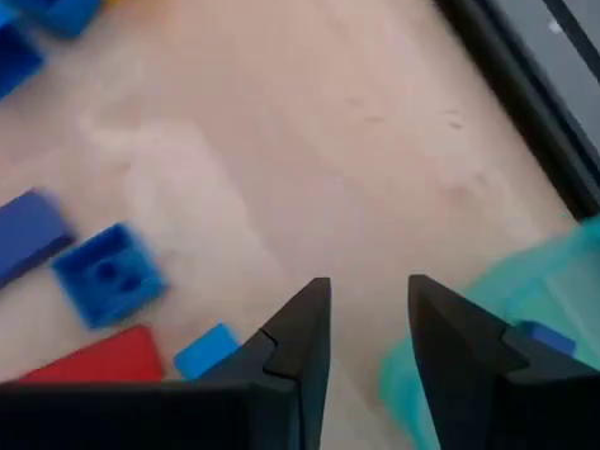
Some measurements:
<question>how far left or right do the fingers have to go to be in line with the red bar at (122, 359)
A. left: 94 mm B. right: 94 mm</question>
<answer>A</answer>
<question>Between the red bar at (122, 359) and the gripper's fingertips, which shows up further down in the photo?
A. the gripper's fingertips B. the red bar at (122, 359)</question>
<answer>B</answer>
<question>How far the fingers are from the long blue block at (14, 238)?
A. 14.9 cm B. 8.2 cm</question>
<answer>A</answer>
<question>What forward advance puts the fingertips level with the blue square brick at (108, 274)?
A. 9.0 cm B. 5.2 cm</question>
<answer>B</answer>
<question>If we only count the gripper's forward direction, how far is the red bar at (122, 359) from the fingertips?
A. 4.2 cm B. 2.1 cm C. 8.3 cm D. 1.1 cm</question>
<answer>A</answer>
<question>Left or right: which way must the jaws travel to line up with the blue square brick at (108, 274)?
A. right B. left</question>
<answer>B</answer>
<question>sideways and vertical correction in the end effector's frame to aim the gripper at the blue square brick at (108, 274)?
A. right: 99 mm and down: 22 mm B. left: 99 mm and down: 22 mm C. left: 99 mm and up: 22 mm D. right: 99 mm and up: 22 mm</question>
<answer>B</answer>
